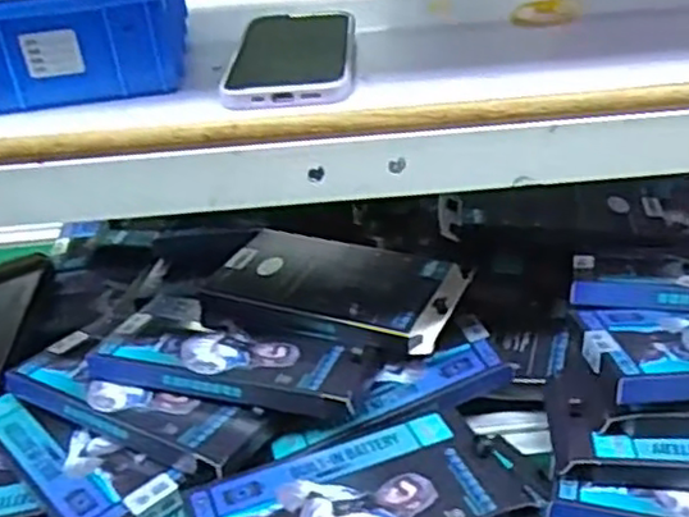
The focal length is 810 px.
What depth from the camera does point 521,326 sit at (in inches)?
24.86

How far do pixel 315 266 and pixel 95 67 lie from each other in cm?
21.1

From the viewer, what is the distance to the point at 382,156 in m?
0.463

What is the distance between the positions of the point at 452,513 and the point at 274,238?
274 mm

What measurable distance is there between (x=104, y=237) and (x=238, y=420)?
319 mm

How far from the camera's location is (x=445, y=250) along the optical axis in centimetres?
64.1

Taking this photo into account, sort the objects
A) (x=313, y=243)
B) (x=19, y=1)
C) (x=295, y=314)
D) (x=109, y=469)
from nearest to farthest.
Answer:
1. (x=19, y=1)
2. (x=109, y=469)
3. (x=295, y=314)
4. (x=313, y=243)

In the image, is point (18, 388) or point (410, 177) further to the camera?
point (18, 388)

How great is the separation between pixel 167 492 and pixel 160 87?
241 millimetres

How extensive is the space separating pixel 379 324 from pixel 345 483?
11.3 centimetres

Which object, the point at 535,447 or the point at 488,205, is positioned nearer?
the point at 535,447

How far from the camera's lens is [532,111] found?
453 mm

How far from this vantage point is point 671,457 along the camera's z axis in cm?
44.9

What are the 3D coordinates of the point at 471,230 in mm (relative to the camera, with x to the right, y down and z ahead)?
(100, -21, 629)

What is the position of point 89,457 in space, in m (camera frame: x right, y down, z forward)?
(-0.160, 0.126, 0.530)

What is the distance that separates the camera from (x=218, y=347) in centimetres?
55.4

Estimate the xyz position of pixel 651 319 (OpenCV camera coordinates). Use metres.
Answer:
(0.198, 0.039, 0.510)

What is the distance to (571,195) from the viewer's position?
0.657 metres

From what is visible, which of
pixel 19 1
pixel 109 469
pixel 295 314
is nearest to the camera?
pixel 19 1

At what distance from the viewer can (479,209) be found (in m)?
0.637

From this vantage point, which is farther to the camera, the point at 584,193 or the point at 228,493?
the point at 584,193

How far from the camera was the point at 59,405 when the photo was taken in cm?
55.0

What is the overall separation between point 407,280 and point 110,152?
0.752ft
